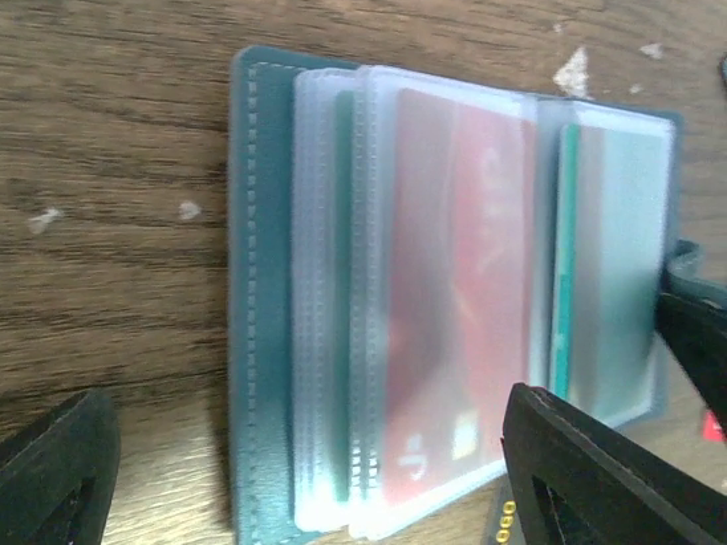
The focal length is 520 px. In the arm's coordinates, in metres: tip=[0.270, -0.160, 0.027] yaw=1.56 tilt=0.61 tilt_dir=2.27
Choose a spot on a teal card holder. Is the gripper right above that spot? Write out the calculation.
Teal card holder: at (265, 73)
Where the gripper would land: (286, 401)
Error right in the image ≈ -0.003 m
Error up in the image ≈ 0.065 m
Image right, in the arm's axes = (cos(yaw), sin(yaw)) = (cos(1.56), sin(1.56)) = (0.011, 1.000)
Image up, in the arm's axes = (-sin(yaw), cos(yaw)) = (-1.000, 0.011)
Move = error right × image right + error up × image up = -0.003 × (0.011, 1.000) + 0.065 × (-1.000, 0.011) = (-0.065, -0.002) m
New position = tip + move = (0.270, -0.160) + (-0.065, -0.002) = (0.205, -0.162) m
Distance to move = √((-0.065)² + (-0.002)²) = 0.065 m
Lined up (within 0.02 m)? 0.065 ≥ 0.02, so no
